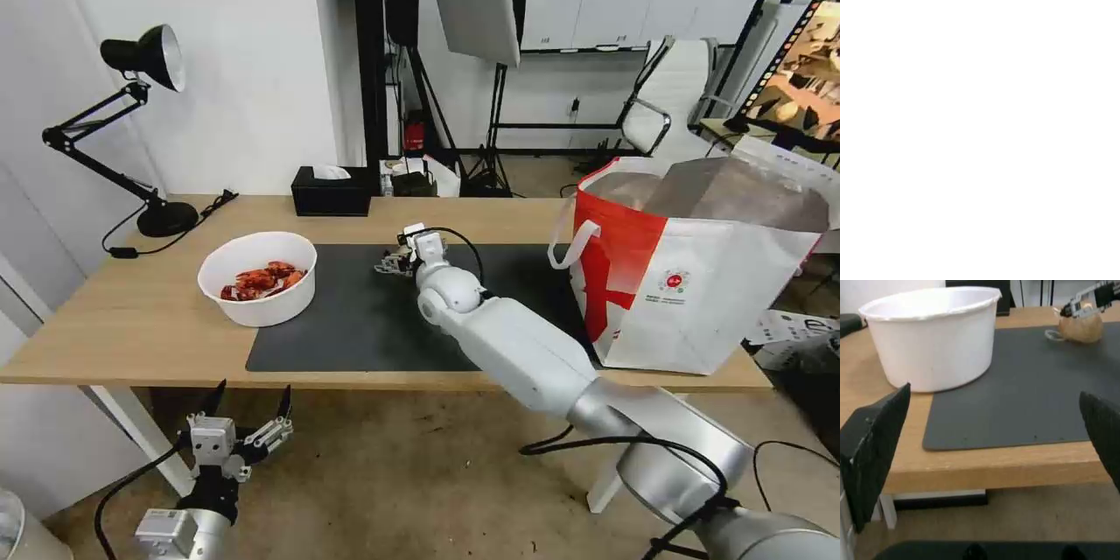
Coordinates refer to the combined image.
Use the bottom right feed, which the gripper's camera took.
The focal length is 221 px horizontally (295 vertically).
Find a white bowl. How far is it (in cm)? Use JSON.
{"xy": [936, 333], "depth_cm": 28.1}
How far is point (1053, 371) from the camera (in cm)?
36.7
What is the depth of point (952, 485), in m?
0.220
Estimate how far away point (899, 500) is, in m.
1.164
